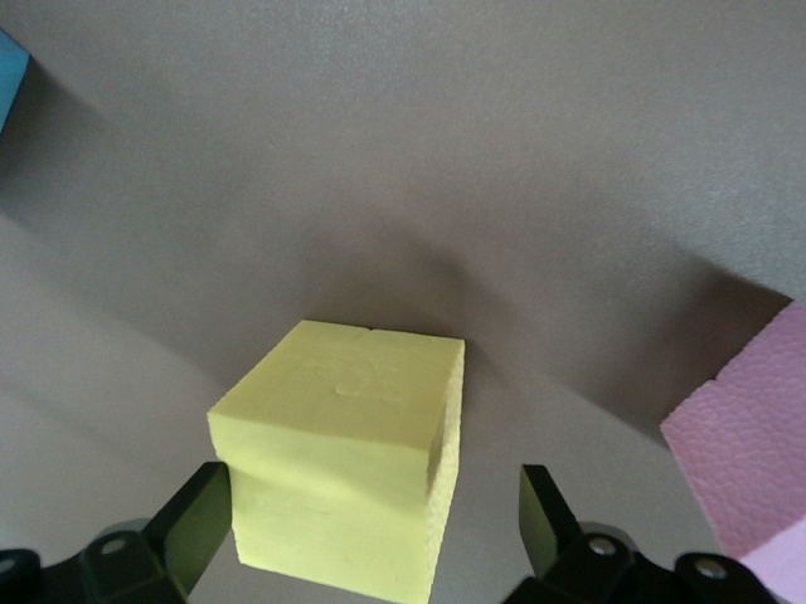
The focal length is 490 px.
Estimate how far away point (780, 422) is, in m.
0.134
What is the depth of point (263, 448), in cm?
13.3
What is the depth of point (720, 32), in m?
0.130
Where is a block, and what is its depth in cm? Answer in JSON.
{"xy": [334, 434], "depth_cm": 12.6}
